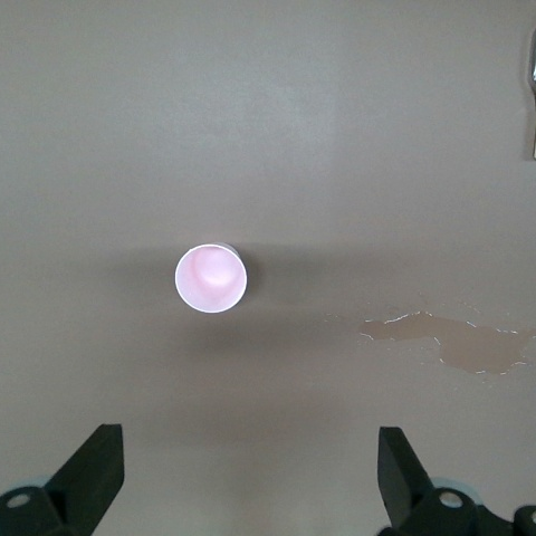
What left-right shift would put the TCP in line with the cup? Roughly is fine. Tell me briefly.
8 centimeters left, roughly.

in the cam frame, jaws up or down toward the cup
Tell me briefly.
Up from the camera's view.

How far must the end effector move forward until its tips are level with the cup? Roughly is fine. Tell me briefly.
About 38 centimeters.

